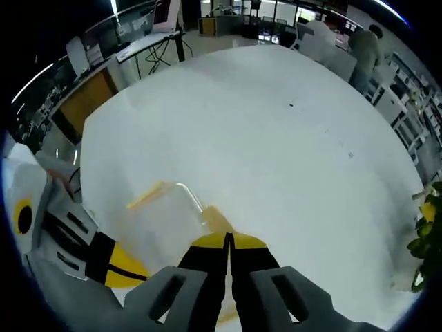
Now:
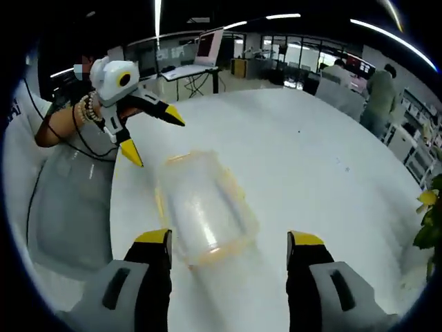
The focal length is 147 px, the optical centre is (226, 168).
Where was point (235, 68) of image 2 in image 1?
[204, 27]
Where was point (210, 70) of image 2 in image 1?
[171, 37]
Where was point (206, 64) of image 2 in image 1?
[165, 31]
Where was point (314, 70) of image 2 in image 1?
[291, 24]
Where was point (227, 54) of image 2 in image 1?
[194, 15]
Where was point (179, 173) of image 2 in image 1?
[152, 197]
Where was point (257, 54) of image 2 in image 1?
[227, 11]
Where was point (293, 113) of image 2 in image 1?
[280, 77]
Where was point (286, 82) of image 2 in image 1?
[260, 36]
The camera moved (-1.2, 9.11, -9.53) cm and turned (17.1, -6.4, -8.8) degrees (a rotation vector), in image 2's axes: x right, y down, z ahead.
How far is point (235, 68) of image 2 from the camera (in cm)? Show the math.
Match in image 1: (204, 27)
Lens distortion: too large to triangulate
Depth ≈ 424.5 cm
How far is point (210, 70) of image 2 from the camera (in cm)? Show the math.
Match in image 1: (171, 37)
Lens distortion: too large to triangulate
Depth ≈ 62.9 cm
